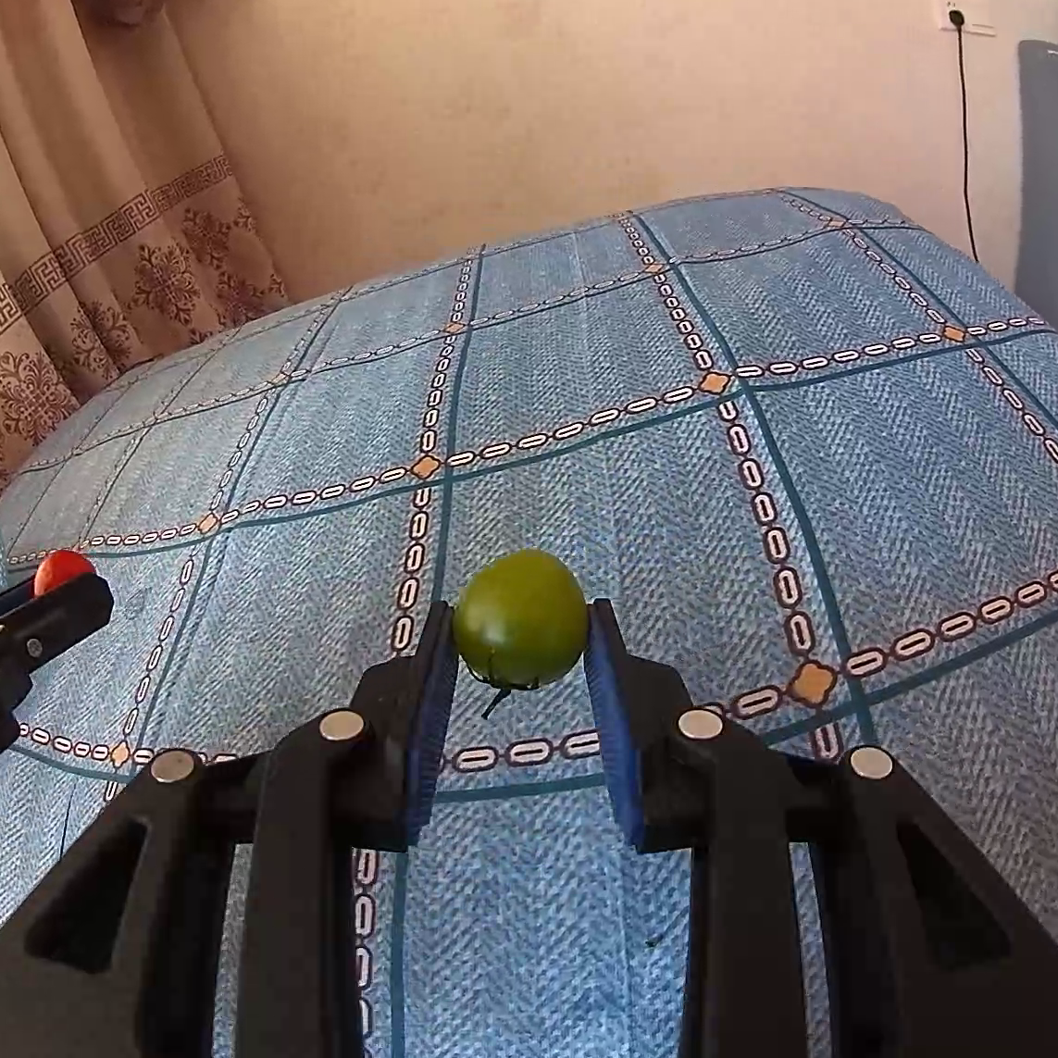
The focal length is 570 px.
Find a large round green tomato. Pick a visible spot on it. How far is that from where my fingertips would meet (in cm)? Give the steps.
Where the fingertips would meet: at (526, 628), depth ≈ 12.9 cm
Large round green tomato: at (523, 611), depth ≈ 10.4 cm
Forward = object depth - fingertip depth = 10.4 - 12.9 = -2.5 cm
Right of the fingertips ≈ -0.1 cm
Down from the fingertips ≈ -1.0 cm
Distance = sqrt(forward^2 + right^2 + down^2) = sqrt((-2.5)^2 + (-0.1)^2 + (-1.0)^2) = 2.7 cm
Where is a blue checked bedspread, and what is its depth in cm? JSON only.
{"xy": [841, 490], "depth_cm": 16.8}
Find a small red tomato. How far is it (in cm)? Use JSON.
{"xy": [60, 565], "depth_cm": 13.7}
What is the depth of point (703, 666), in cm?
14.4
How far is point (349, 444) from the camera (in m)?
0.272
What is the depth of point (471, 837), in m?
0.128
